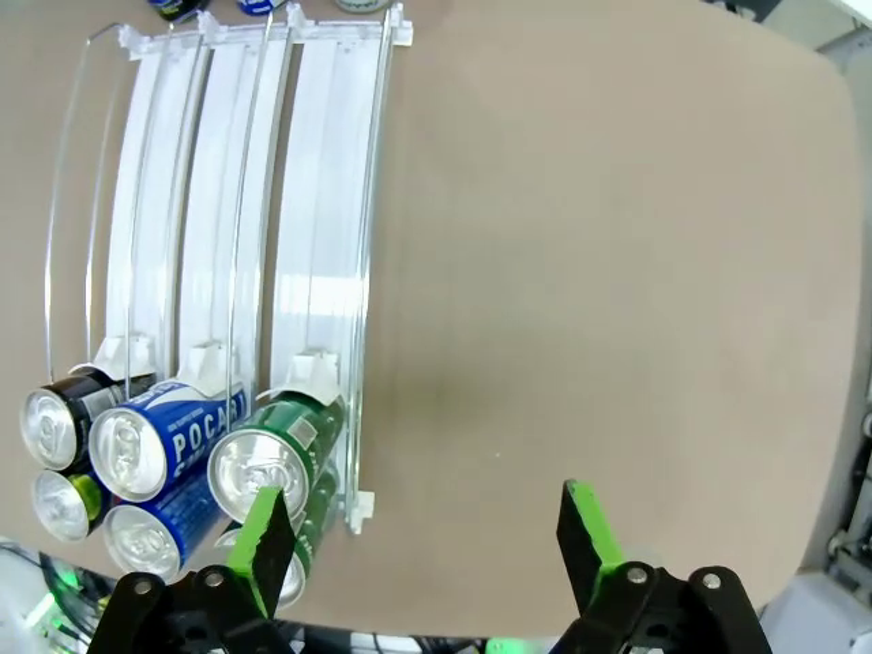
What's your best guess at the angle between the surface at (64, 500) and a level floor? approx. 4°
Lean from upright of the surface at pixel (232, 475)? approx. 82°
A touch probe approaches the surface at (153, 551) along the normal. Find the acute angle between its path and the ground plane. approx. 87°
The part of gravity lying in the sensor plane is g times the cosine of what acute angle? approx. 84°
